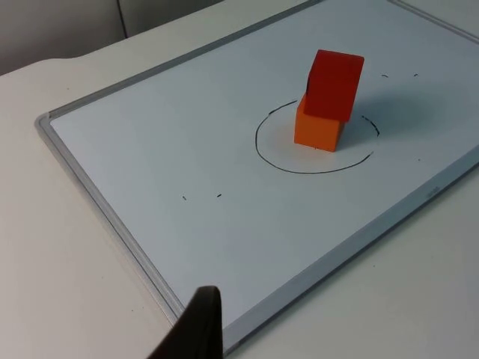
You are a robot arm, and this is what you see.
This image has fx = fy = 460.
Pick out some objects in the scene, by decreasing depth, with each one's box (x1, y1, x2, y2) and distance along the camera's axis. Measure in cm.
1. whiteboard: [38, 0, 479, 350]; 53.3 cm
2. orange block: [294, 96, 344, 152]; 51.8 cm
3. red block: [304, 50, 364, 123]; 46.3 cm

